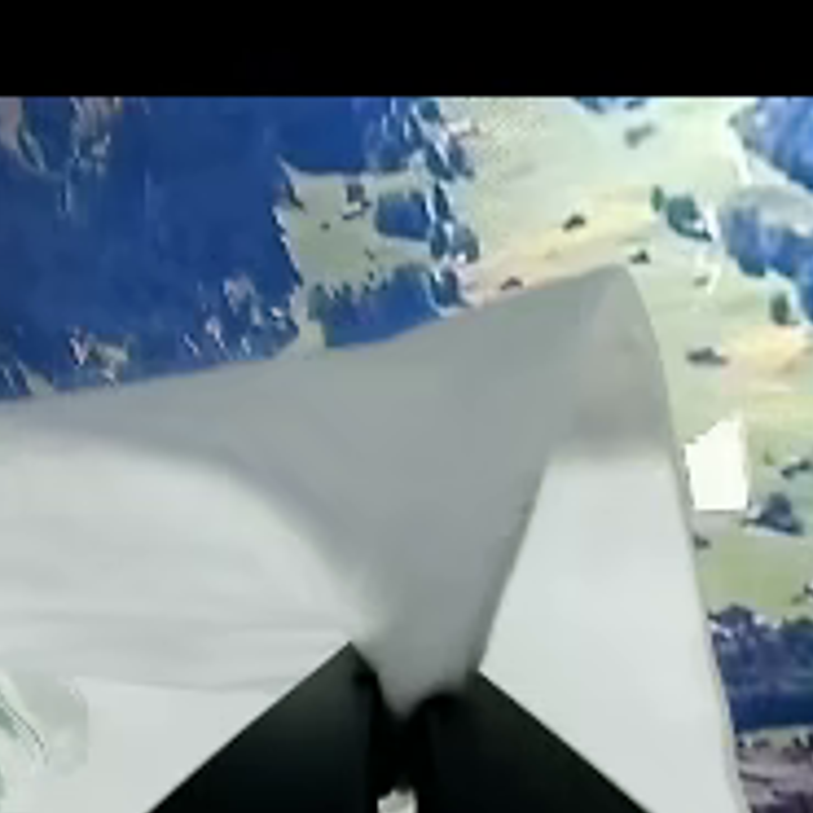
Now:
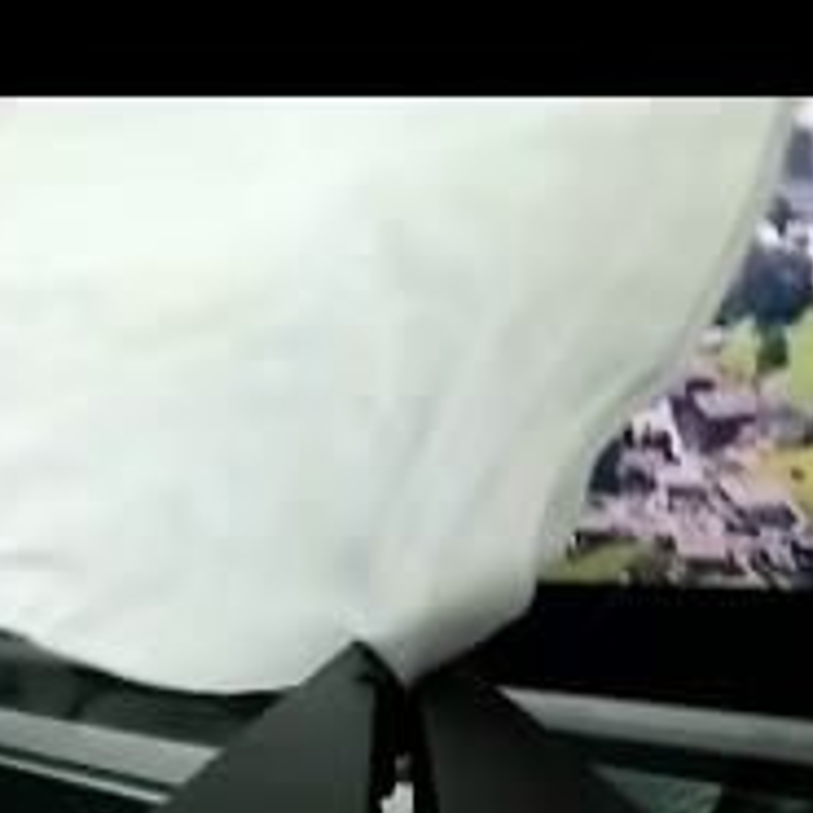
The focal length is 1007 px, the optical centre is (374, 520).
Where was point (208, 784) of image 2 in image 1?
on the gripper
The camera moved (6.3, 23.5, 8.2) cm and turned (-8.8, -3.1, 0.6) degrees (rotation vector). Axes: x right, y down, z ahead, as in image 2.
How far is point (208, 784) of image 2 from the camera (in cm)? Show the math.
In image 1: it moves with the camera, so can't triangulate
Estimated depth ≈ 14.9 cm
